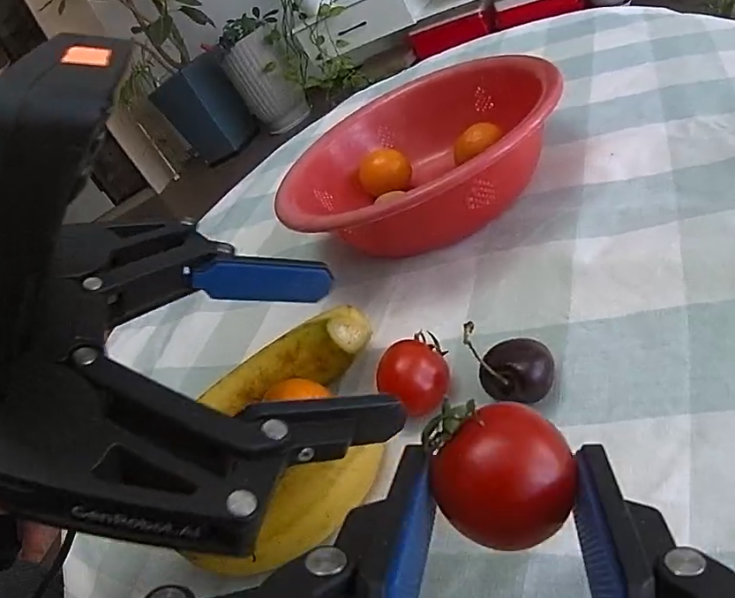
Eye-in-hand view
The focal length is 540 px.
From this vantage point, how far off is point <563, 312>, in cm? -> Maybe 22.7 cm.
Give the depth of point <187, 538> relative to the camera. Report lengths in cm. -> Depth: 12.5 cm.
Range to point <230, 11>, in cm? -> Its depth is about 234.3 cm.
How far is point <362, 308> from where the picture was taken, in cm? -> 31.2 cm.
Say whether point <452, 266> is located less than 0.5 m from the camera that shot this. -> yes
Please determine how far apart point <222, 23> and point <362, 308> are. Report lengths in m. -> About 2.594 m, straight-line.
